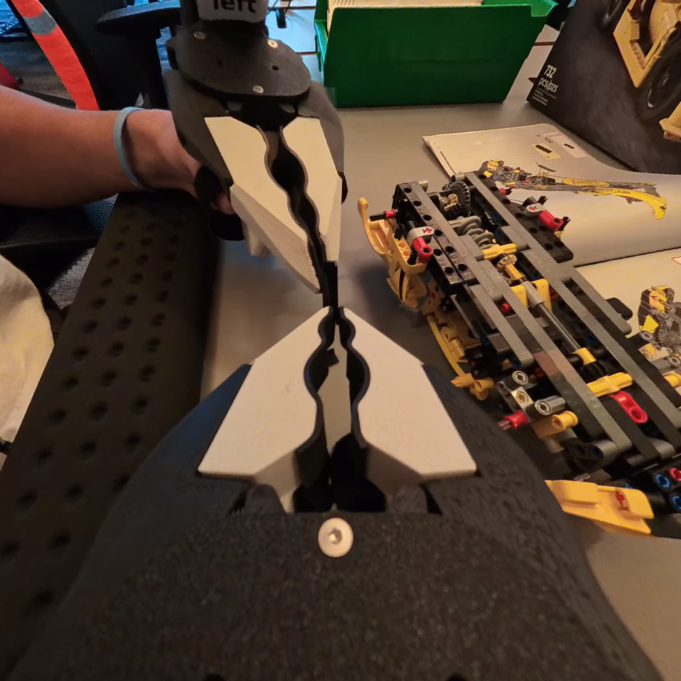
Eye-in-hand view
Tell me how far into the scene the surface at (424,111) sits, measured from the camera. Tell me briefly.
Approximately 42.7 centimeters.
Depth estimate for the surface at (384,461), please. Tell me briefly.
It's 6.7 centimeters away.
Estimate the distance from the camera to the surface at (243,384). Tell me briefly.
8.8 centimeters, roughly.
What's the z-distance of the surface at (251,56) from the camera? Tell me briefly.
16.2 centimeters or so.
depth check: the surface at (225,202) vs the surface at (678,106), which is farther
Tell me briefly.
Probably the surface at (678,106).
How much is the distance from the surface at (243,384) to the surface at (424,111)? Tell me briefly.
~51.6 centimeters
